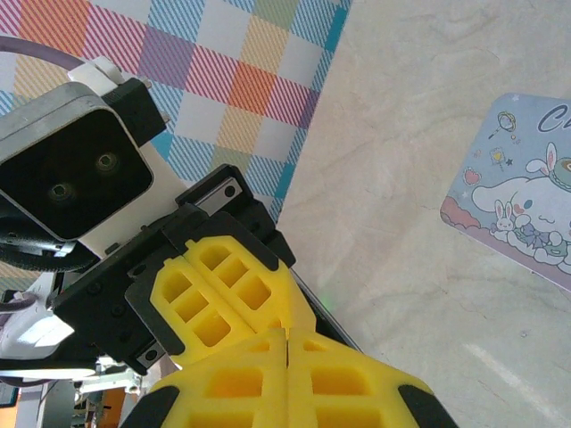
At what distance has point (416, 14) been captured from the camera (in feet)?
1.699

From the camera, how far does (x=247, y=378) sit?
72mm

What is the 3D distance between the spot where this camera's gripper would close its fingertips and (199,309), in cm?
4.5

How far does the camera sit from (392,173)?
0.514m

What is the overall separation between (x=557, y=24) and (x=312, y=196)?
0.428m

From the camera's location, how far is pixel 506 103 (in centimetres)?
30.8

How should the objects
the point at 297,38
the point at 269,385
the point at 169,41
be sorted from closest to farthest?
the point at 269,385
the point at 169,41
the point at 297,38

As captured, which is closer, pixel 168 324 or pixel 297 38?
pixel 168 324

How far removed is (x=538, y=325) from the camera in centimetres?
32.7

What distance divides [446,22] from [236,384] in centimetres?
54.6

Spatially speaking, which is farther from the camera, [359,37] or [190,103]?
[190,103]

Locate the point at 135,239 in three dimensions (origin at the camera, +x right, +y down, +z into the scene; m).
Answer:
(-0.065, 0.011, 0.154)

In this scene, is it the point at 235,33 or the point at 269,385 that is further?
the point at 235,33

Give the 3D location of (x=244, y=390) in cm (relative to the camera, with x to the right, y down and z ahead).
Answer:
(-0.8, 3.7, 7.4)

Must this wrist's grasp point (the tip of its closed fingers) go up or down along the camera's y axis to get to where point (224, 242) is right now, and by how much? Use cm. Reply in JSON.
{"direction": "up", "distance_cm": 2.5}

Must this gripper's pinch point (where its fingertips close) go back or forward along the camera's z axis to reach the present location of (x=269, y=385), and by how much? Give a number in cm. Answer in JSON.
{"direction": "back", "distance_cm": 2.8}

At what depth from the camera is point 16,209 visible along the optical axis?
0.178m

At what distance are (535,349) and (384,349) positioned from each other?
19.0 cm

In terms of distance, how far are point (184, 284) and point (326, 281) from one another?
19.58 inches

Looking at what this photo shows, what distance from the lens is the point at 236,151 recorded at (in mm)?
763

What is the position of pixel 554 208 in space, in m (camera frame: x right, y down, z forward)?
(0.209, -0.005, 0.266)

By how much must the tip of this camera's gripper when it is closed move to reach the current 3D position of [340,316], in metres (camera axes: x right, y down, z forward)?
(0.094, 0.129, 0.473)

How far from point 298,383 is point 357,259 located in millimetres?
503

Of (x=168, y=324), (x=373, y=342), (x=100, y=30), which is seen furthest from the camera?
(x=100, y=30)

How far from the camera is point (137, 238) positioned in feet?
0.504

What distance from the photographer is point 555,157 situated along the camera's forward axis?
269 millimetres

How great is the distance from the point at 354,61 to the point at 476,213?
42.0cm
